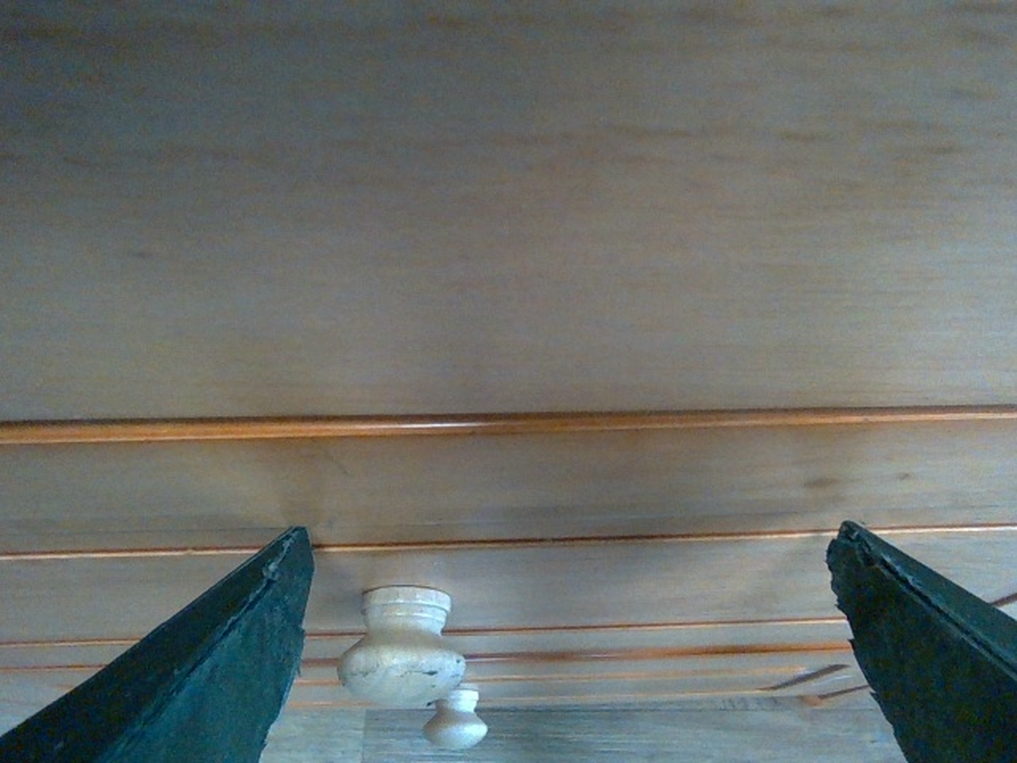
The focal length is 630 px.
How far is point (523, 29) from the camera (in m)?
0.037
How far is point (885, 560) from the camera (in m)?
0.084
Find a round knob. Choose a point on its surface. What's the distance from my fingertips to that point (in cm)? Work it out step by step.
Where the fingertips would meet: at (559, 531), depth ≈ 10.0 cm
Round knob: at (404, 642), depth ≈ 11.4 cm
Ahead = object depth − fingertip depth = 11.4 − 10.0 = 1.4 cm
Right of the fingertips ≈ -2.7 cm
Down from the fingertips ≈ 2.3 cm
Straight-line distance = √(ahead² + right² + down²) = √(1.4² + (-2.7)² + 2.3²) = 3.8 cm
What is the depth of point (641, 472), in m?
0.082
